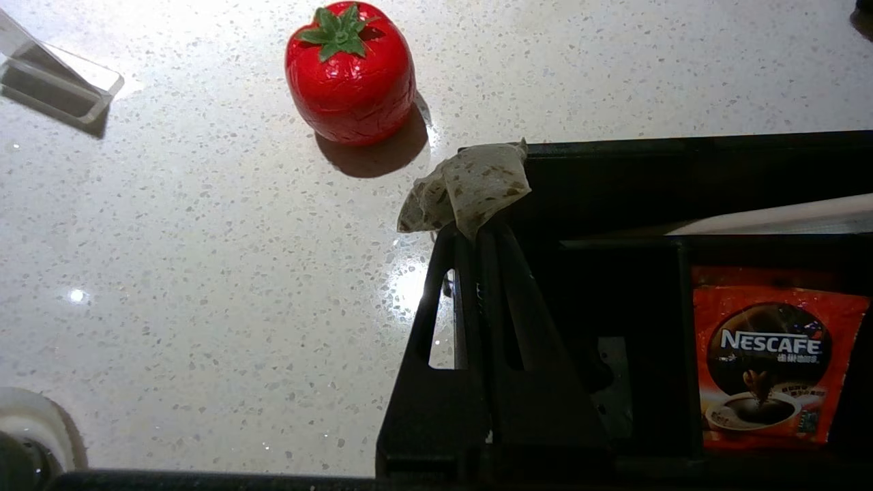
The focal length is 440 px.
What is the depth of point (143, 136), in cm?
30.3
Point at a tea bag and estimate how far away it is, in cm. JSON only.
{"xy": [466, 187], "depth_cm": 11.0}
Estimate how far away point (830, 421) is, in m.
0.18
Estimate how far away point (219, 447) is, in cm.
22.8
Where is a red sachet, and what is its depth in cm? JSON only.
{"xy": [775, 359], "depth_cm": 17.2}
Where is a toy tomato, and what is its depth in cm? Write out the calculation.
Location: (350, 71)
Endpoints: (291, 93), (411, 55)
Size in pixels = sqrt((411 - 291)^2 + (93 - 55)^2) = 126 px
Real size: about 6.9 cm
Depth = focal length * real size / size in pixels = 440 * 6.9 / 126 = 24.1 cm
